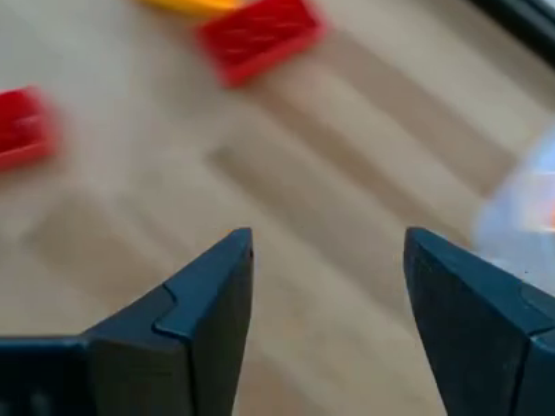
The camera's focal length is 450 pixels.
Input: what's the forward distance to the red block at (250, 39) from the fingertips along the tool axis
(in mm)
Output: 153 mm
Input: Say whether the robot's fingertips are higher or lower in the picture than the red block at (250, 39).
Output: lower
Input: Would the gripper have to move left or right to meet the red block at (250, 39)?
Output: left
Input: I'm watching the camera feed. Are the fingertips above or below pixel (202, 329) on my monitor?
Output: above
